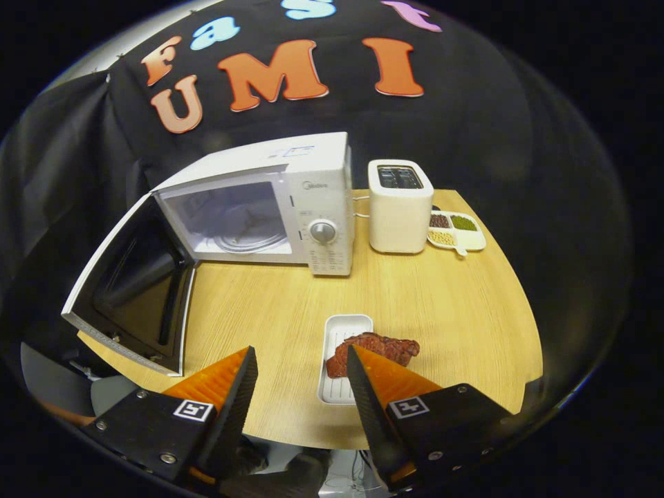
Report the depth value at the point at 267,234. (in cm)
52.3 cm
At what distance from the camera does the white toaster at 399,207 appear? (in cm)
40.0 cm
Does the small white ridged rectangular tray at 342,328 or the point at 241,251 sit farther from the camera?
the point at 241,251
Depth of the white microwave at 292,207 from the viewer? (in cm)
35.2 cm
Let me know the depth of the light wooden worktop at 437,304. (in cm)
36.8 cm
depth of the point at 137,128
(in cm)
63.1 cm
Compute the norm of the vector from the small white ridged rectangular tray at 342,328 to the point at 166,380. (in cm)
34.8 cm
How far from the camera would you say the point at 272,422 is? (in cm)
22.4 cm
